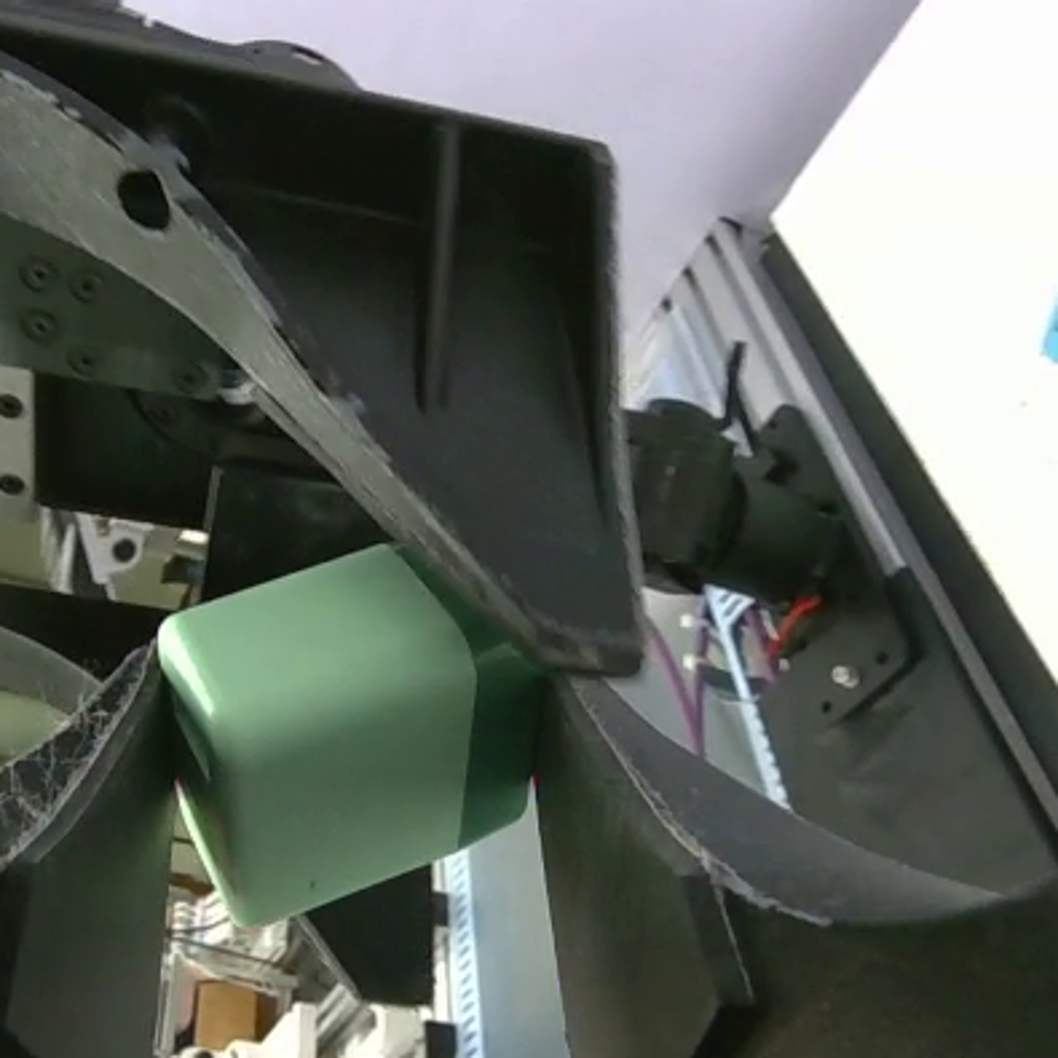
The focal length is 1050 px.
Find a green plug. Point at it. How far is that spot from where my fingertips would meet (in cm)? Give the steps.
Where the fingertips would meet: pixel (364, 668), depth ≈ 14.9 cm
Green plug: pixel (357, 713), depth ≈ 12.0 cm
Forward = object depth - fingertip depth = 12.0 - 14.9 = -2.9 cm
Right of the fingertips ≈ 0.0 cm
Down from the fingertips ≈ 0.1 cm
Distance = √(forward² + right² + down²) = √((-2.9)² + 0.0² + 0.1²) = 2.9 cm
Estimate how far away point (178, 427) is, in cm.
20.7
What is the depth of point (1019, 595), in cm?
44.2
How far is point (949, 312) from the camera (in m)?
0.528
